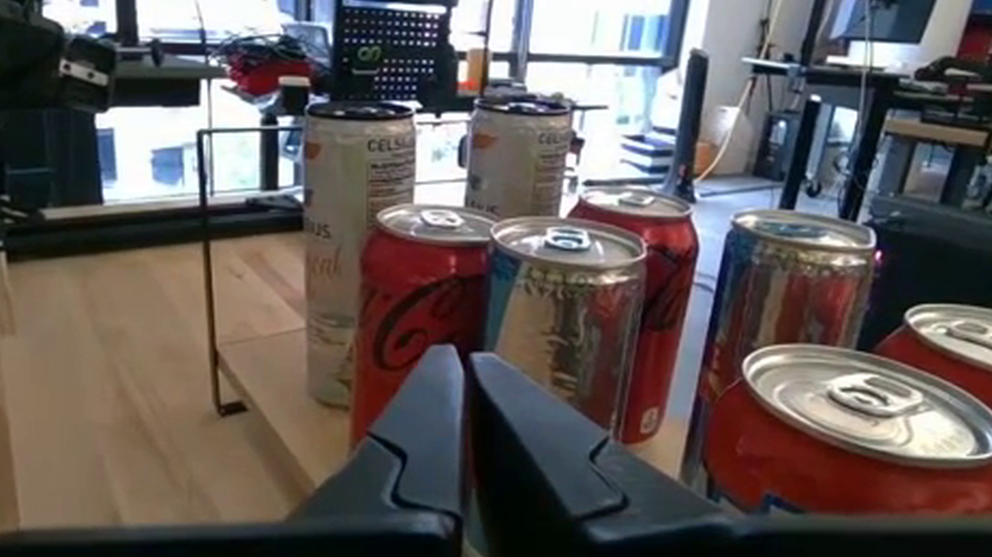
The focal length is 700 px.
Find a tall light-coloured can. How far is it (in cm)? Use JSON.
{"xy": [521, 127], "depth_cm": 37.4}
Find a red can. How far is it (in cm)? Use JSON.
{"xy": [423, 311], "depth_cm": 25.8}
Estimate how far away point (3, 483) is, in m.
0.368
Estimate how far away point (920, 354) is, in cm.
19.8
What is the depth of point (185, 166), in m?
3.614
